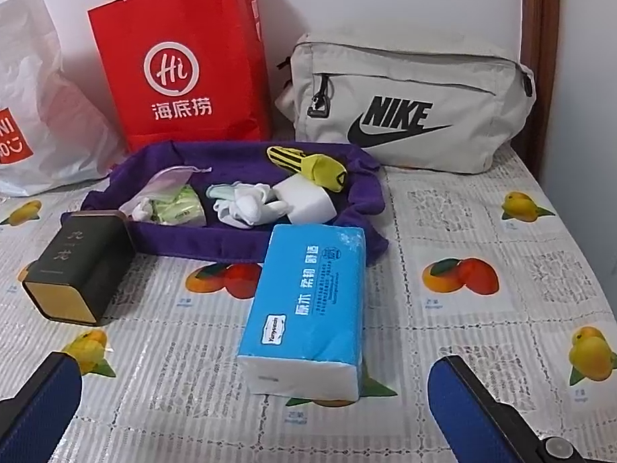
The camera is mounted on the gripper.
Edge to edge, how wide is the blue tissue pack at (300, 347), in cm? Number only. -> 8.6
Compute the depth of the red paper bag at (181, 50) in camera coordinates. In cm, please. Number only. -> 53.2
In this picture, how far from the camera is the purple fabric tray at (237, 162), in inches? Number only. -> 23.8
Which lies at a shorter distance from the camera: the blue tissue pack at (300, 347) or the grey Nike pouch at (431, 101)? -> blue tissue pack
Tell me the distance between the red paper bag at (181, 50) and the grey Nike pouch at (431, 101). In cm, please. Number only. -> 35.1
